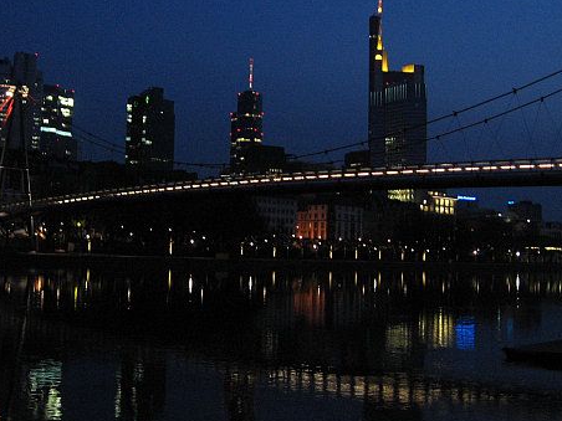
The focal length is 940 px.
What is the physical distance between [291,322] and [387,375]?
12.4m

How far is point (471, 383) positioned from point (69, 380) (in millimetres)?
8393

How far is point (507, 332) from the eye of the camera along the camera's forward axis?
32.6 m

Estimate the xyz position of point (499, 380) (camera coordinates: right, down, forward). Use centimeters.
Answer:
(471, 367, 2047)

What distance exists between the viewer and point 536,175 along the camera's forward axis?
5198 cm

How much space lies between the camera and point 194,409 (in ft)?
52.7

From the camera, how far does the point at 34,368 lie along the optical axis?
64.1 ft

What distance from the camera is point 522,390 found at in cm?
1912

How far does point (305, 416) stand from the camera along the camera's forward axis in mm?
15841

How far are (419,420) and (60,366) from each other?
8.14 metres

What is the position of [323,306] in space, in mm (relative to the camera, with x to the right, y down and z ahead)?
(1927, 4304, 42338)

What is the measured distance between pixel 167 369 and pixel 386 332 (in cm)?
1189

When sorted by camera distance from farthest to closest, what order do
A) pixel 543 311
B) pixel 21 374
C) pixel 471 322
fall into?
pixel 543 311, pixel 471 322, pixel 21 374

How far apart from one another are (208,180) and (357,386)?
60.2 metres

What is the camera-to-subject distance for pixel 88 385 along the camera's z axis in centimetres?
1782

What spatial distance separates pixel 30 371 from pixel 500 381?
987 cm

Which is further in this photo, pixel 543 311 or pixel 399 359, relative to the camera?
pixel 543 311

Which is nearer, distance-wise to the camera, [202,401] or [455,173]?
[202,401]

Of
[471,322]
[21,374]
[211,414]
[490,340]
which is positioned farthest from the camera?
[471,322]

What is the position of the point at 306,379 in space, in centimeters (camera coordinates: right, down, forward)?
(53, 355, 1984)

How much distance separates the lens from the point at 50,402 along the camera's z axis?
1586cm

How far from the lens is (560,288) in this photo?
76.0 m

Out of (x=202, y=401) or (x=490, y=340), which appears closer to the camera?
(x=202, y=401)
